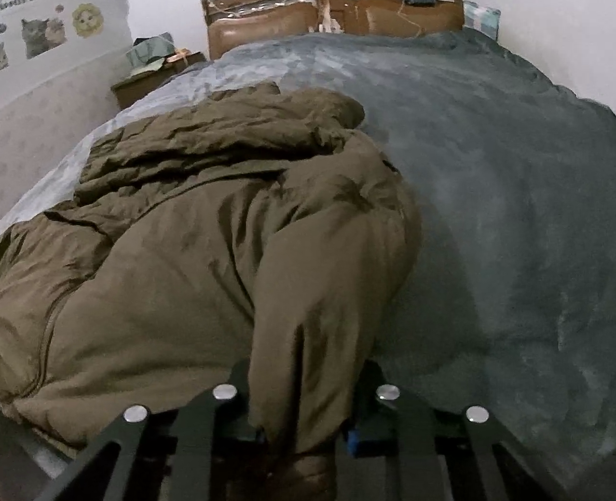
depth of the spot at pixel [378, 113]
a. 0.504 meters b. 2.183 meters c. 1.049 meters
a. 0.504 meters

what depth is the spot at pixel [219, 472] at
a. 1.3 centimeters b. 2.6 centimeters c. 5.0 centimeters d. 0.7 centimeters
c. 5.0 centimeters

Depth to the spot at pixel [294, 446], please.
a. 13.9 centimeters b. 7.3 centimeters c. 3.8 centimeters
b. 7.3 centimeters

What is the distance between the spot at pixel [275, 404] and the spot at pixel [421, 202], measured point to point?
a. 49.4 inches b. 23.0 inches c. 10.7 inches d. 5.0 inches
c. 10.7 inches

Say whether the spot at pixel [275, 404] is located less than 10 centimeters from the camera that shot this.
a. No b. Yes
b. Yes

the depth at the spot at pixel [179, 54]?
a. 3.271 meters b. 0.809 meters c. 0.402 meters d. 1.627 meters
d. 1.627 meters

